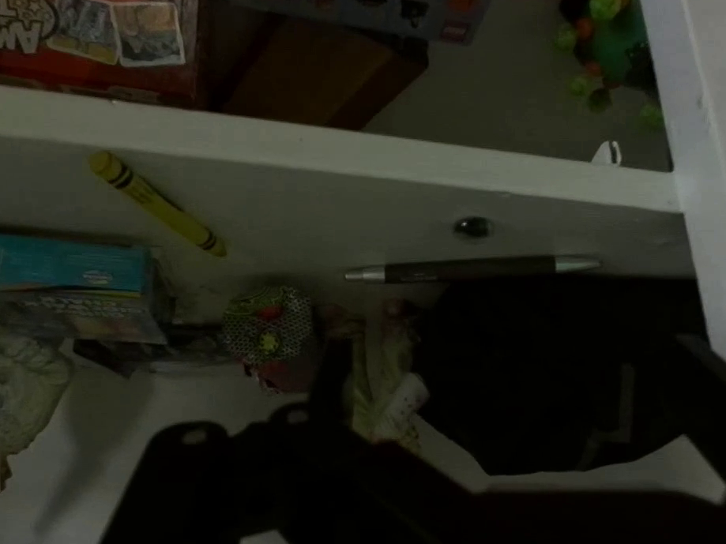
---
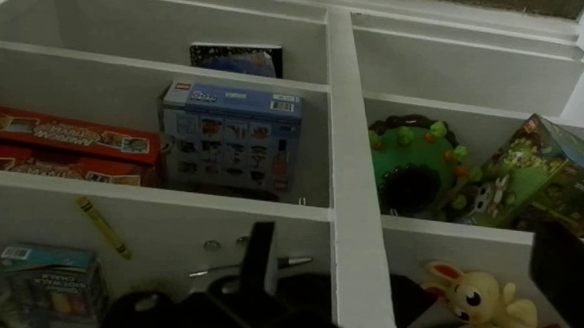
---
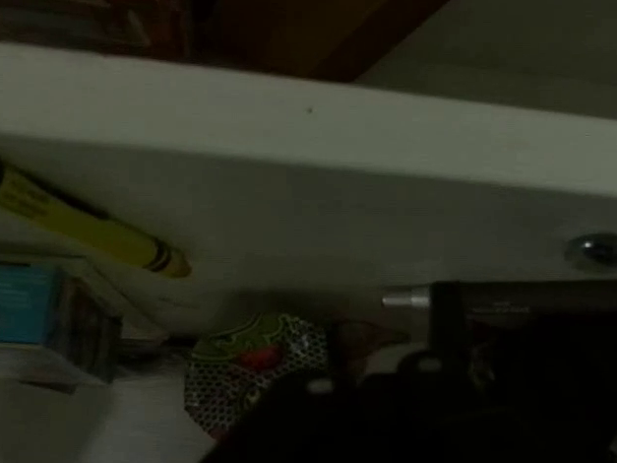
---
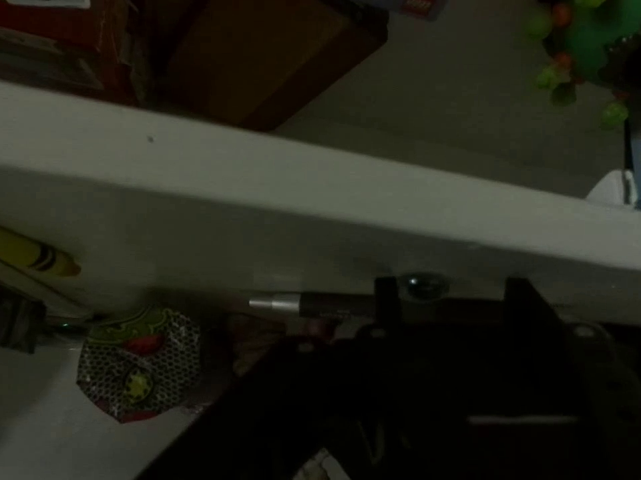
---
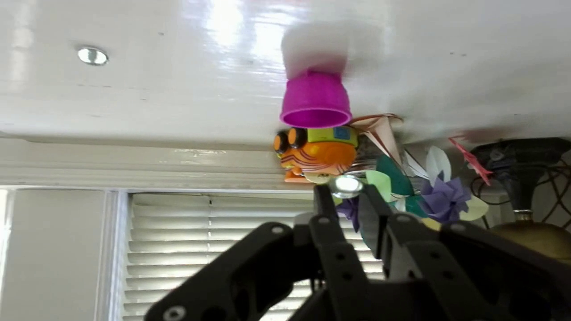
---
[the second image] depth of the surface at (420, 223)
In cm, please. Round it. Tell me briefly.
49 centimetres, roughly.
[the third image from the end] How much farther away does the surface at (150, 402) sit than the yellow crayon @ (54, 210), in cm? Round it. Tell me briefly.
About 35 centimetres further away.
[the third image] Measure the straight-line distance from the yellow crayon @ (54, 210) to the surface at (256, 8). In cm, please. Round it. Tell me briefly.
That's roughly 38 centimetres.
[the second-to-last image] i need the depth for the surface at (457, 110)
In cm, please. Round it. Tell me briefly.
I'd say 52 centimetres.
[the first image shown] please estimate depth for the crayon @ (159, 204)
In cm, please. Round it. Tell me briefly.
Approximately 24 centimetres.
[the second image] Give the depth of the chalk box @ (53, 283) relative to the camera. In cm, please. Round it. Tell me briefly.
The depth is 50 centimetres.
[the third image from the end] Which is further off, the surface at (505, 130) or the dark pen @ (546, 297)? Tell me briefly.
Probably the dark pen @ (546, 297).
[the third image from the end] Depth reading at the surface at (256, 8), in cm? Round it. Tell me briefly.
The camera is 53 centimetres from the surface at (256, 8).
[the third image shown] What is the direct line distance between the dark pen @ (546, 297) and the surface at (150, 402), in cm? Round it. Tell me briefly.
~37 centimetres
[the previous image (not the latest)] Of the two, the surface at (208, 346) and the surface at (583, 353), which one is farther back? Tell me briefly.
The surface at (208, 346) is the more distant one.
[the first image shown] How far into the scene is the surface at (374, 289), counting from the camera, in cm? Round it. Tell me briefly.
Maybe 35 centimetres.
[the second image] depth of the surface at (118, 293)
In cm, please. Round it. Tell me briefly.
The camera is 55 centimetres from the surface at (118, 293).
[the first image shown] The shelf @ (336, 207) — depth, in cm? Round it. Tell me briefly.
I'd say 26 centimetres.
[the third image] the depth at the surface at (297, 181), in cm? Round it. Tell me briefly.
The depth is 17 centimetres.
